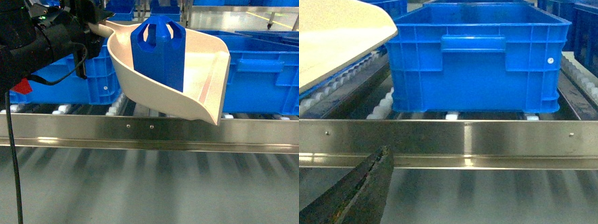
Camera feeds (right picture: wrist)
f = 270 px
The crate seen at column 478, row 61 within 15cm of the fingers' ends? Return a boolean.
False
